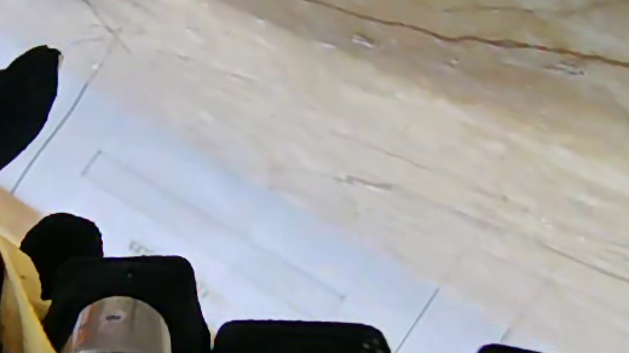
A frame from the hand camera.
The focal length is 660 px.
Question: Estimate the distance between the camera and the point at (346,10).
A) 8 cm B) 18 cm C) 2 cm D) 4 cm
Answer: B

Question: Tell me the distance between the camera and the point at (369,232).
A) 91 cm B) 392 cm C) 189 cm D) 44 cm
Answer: D

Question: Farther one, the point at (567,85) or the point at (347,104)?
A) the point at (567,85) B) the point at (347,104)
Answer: B

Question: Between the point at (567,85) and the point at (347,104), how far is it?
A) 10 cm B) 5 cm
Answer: A

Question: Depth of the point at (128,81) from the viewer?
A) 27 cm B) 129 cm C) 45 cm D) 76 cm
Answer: C

